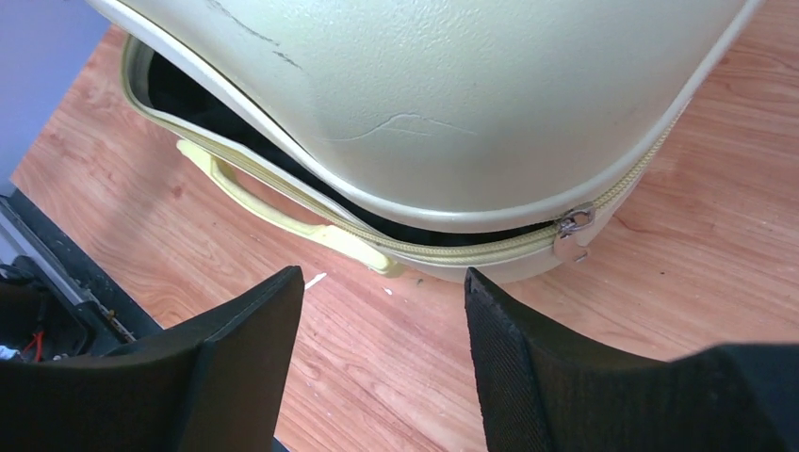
Suppose a leash fixed at the camera lets a toy go as far as the yellow handle @ 325,234 at most. Could the toy get to the zip slider @ 575,221? Answer: yes
If the zip slider @ 575,221 were moved to the other side of the yellow handle @ 325,234, which way would it travel in the picture, left or right? Answer: left
To bring the zip slider @ 575,221 to the middle of the view, should the image content be dragged right or left? Answer: left
Suppose a radar at the camera lens pinged once. Would the echo off the yellow handle @ 325,234 arrive after the echo off the zip slider @ 575,221? Answer: yes
